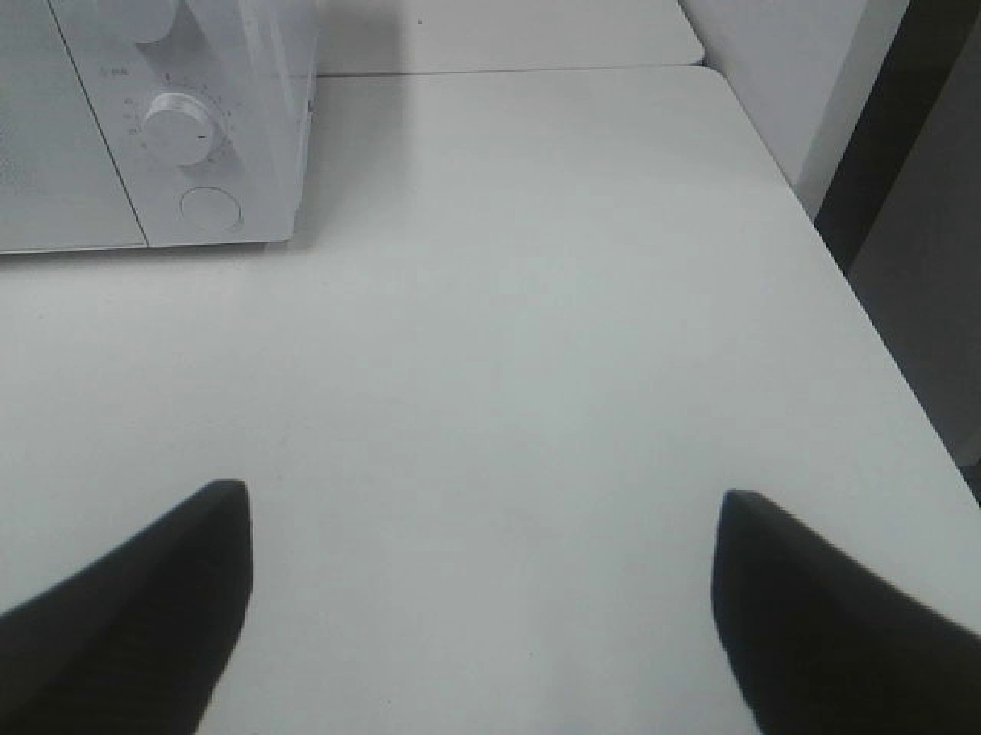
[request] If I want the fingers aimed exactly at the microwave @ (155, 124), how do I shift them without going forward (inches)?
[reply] Left: 6.9 inches / up: 1.3 inches
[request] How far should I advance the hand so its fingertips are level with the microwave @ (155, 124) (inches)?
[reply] 13.2 inches
